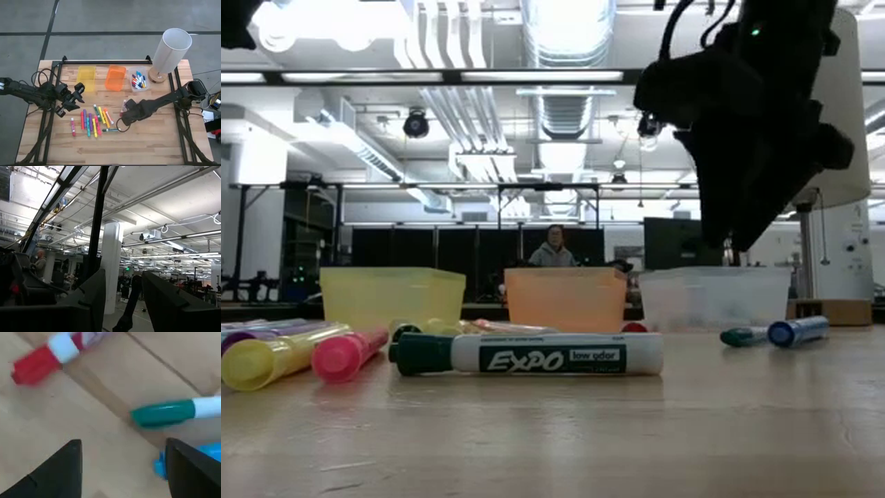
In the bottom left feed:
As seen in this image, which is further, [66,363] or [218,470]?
[66,363]

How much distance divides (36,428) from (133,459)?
64 millimetres

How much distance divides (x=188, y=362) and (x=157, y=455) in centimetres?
6.2

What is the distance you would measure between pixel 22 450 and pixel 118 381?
74 millimetres

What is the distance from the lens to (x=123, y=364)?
17.5 cm

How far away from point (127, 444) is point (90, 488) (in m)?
0.035

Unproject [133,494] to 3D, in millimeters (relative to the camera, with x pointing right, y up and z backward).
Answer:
(14, -50, -178)

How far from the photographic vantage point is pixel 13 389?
6.79 inches

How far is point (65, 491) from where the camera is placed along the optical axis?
77mm

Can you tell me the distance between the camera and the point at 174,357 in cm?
17.6

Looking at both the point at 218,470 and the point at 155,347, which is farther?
the point at 155,347

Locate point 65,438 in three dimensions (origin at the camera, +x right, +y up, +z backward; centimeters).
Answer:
(-2.9, -1.4, -17.5)

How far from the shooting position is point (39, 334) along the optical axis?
0.563ft

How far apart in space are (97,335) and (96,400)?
39mm

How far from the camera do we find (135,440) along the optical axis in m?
0.177

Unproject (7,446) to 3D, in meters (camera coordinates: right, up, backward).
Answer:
(-0.065, -0.019, -0.174)

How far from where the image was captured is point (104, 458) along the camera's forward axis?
0.579 ft

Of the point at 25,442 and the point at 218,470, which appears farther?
the point at 25,442

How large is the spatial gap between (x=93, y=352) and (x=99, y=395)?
2.7 centimetres

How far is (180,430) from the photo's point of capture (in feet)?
0.584

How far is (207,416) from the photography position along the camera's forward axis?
170 millimetres
